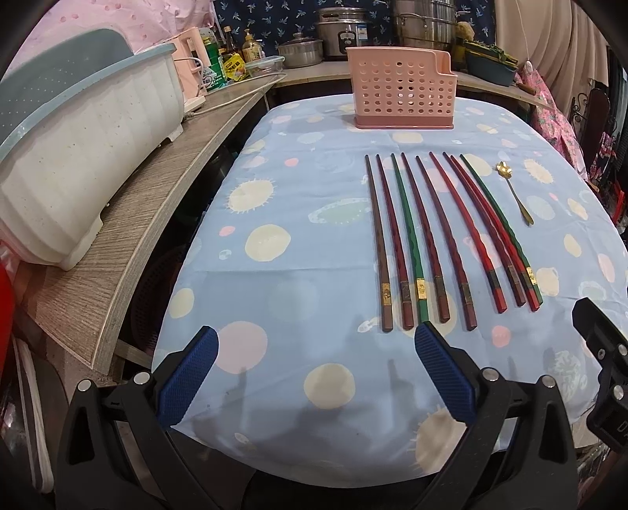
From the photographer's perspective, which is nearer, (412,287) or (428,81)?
(412,287)

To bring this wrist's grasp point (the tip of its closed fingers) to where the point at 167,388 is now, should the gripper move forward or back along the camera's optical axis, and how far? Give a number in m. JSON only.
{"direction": "back", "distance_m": 0.069}

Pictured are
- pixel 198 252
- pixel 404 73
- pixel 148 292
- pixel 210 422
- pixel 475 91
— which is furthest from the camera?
pixel 475 91

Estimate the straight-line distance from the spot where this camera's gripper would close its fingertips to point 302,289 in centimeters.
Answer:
7.4

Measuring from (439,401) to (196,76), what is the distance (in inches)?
34.26

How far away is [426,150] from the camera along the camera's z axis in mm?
303

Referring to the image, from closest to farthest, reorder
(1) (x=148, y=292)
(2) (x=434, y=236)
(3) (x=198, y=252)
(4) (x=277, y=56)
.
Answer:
(2) (x=434, y=236), (3) (x=198, y=252), (1) (x=148, y=292), (4) (x=277, y=56)

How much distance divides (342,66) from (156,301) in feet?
3.111

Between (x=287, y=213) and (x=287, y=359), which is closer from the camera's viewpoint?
(x=287, y=359)

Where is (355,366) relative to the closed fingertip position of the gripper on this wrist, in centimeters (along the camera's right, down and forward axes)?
(2.9, 4.5, 2.7)

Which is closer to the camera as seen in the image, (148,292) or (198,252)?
(198,252)

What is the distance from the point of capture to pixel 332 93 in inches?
25.35

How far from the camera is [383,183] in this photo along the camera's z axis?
0.882 ft

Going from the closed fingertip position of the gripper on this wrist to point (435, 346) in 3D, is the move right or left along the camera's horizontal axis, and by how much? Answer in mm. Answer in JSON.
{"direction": "right", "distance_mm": 52}

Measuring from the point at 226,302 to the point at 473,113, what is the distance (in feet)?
1.968

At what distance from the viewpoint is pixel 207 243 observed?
0.846 ft

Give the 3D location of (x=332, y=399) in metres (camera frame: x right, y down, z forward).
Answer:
(0.012, 0.099, 0.144)

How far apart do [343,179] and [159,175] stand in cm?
24.3

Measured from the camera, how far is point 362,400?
14.0 cm

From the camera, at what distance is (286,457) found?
4.73 inches

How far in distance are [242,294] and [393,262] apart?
13.7 cm

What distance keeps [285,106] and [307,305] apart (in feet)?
1.750

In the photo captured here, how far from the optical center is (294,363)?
164 millimetres

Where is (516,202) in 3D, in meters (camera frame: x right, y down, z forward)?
(0.255, -0.065, 0.220)

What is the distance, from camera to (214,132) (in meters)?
0.314

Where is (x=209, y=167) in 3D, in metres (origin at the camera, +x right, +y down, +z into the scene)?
(-0.262, -0.217, 0.533)

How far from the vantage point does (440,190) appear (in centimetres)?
24.9
